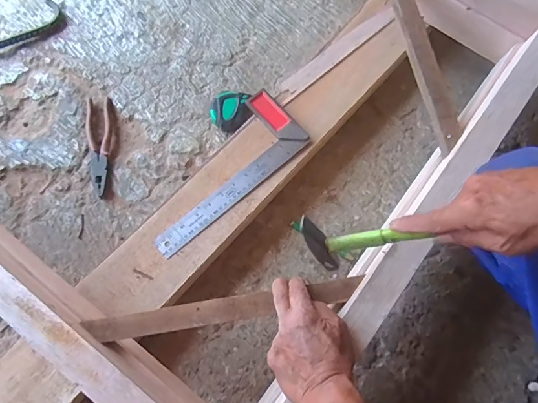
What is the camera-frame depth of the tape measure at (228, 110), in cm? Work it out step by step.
Edges: (209, 113), (252, 113)
Physical size across the view ≈ 7.9 cm
Size in pixels = 252 - 209 = 43 px
Focal length ≈ 390 px
Depth = focal length · physical size / size in pixels = 390 · 7.9 / 43 = 71.7 cm
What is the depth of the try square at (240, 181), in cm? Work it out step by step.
Edges: (155, 245), (291, 117)
Physical size across the view ≈ 30.4 cm
Size in pixels = √((291 - 155)² + (245 - 117)²) = 187 px
Depth = focal length · physical size / size in pixels = 390 · 30.4 / 187 = 63.4 cm
